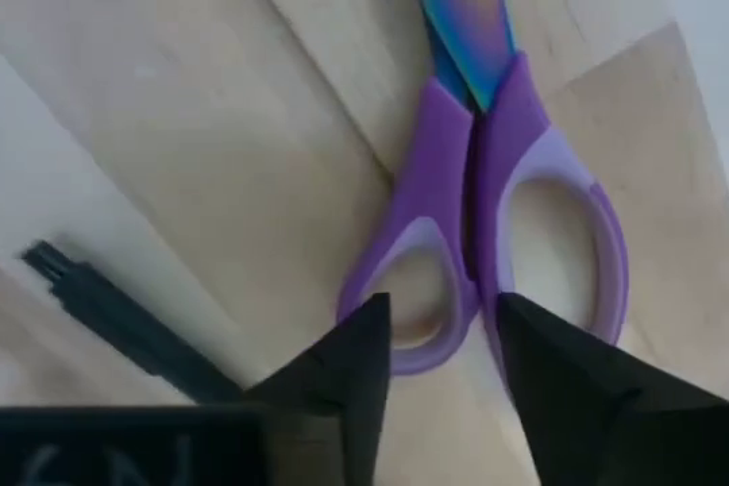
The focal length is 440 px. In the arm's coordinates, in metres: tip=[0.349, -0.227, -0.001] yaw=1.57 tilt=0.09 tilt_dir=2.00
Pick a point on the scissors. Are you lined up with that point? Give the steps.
Scissors: pixel (477, 228)
Where the gripper would land: (457, 318)
Gap right in the image ≈ 0.003 m
Gap up in the image ≈ 0.023 m
Image right, in the arm's axes = (cos(yaw), sin(yaw)) = (cos(1.57), sin(1.57)) = (0.001, 1.000)
Image up, in the arm's axes = (-sin(yaw), cos(yaw)) = (-1.000, 0.001)
Move = gap right × image right + gap up × image up = 0.003 × (0.001, 1.000) + 0.023 × (-1.000, 0.001) = (-0.023, 0.003) m
Goal = tip + move = (0.349, -0.227) + (-0.023, 0.003) = (0.326, -0.224) m
Distance to move = √((-0.023)² + 0.003²) = 0.023 m
Lined up (within 0.02 m)? 0.023 ≥ 0.02, so no
